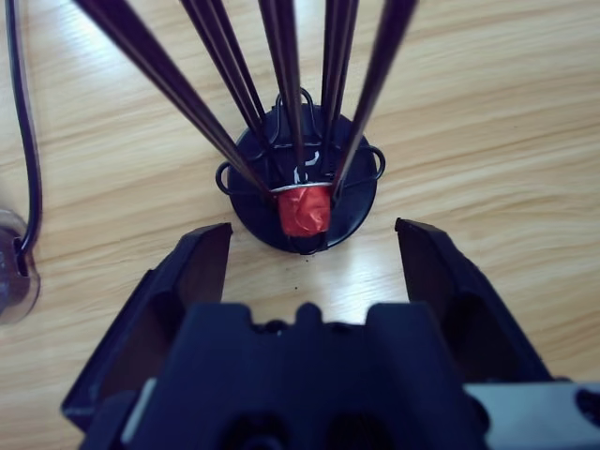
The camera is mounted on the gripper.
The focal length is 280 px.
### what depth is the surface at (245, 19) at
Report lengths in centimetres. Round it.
22 cm

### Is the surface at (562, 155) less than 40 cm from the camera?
yes

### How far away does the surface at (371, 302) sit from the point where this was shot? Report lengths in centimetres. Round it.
21 cm

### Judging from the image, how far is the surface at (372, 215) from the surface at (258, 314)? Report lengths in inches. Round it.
5 in

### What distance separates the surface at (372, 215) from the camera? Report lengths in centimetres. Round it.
21 cm

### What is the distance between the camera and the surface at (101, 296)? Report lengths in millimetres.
211 mm

